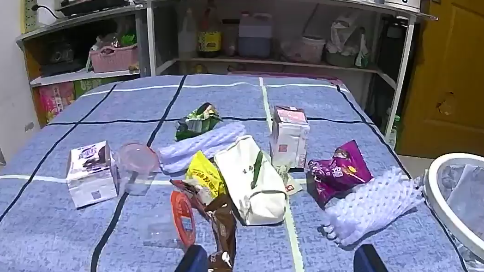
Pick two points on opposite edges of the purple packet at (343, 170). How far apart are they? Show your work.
True size ≈ 5.8 cm
Endpoints: (313, 186), (364, 160)
Size in pixels = √((364 − 313)² + (186 − 160)²) = 57 px
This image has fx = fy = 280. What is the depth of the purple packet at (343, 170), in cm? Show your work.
Distance = focal length × true size ÷ size in pixels = 280 × 5.8 ÷ 57 = 28.5 cm
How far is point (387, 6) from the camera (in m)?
0.856
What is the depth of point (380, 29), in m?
1.251
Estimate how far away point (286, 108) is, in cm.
33.9
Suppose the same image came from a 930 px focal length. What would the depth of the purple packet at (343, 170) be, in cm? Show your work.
Distance = focal length × true size ÷ size in pixels = 930 × 5.8 ÷ 57 = 94.6 cm
